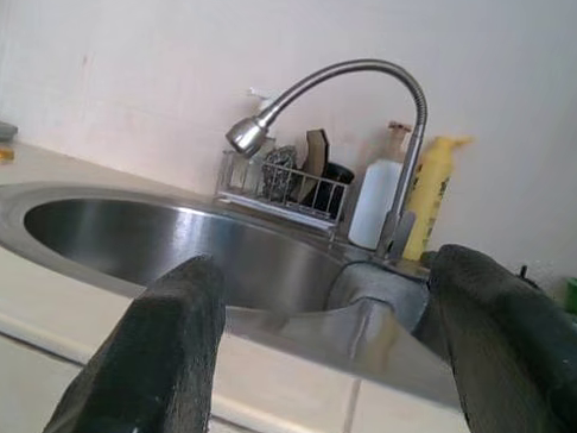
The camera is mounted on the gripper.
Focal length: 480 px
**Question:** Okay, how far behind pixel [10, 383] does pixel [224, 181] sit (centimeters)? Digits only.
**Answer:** 53.8

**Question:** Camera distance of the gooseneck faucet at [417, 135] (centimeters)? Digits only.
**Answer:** 63.7

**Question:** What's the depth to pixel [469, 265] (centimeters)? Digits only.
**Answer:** 9.1

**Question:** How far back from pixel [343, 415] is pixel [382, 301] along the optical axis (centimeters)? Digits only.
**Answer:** 27.1

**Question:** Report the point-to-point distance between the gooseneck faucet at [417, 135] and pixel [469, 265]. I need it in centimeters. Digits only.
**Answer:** 57.4

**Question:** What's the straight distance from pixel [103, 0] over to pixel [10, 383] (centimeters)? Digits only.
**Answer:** 80.1

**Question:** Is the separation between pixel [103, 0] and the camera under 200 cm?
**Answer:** Yes.

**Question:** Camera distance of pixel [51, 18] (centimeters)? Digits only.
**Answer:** 89.3

